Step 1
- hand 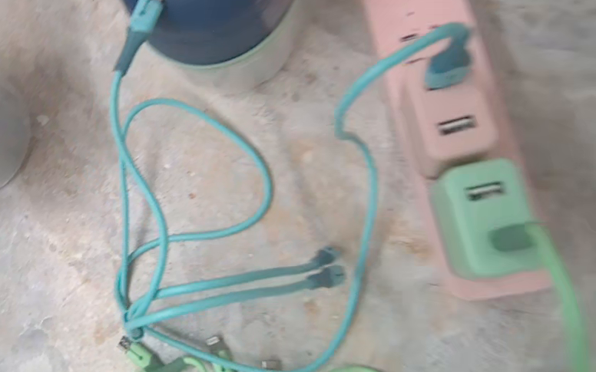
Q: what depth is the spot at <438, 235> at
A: approximately 26.9 centimetres
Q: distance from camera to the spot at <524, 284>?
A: approximately 26.8 centimetres
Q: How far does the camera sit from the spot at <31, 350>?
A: approximately 30.1 centimetres
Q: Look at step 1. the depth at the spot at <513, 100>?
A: approximately 30.9 centimetres
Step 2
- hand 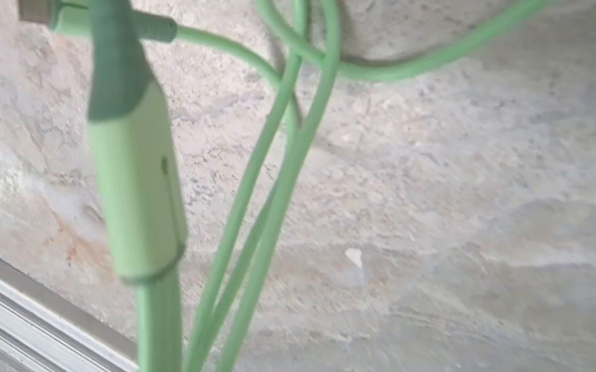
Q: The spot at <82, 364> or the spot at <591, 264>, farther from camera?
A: the spot at <82, 364>
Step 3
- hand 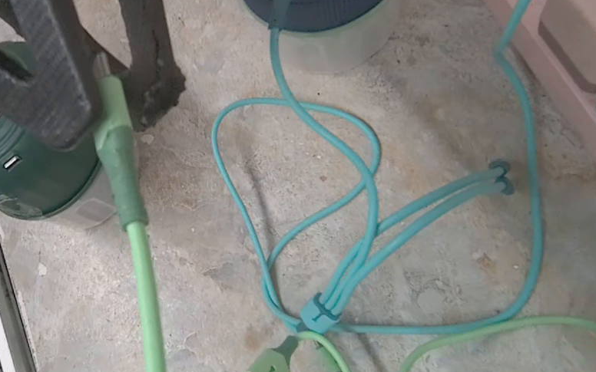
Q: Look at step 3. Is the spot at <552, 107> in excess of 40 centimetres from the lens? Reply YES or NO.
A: NO
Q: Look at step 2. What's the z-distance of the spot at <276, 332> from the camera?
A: approximately 21.1 centimetres
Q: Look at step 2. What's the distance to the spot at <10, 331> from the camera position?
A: approximately 26.3 centimetres
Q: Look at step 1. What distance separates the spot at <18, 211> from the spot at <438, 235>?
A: approximately 25.2 centimetres
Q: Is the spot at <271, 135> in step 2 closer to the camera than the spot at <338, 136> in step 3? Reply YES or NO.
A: YES
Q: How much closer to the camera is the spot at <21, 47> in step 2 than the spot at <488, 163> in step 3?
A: 14.1 centimetres
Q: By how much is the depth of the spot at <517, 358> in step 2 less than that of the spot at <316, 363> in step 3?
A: 10.9 centimetres
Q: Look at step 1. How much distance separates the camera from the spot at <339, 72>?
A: approximately 31.6 centimetres
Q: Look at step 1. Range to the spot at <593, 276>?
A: approximately 29.6 centimetres
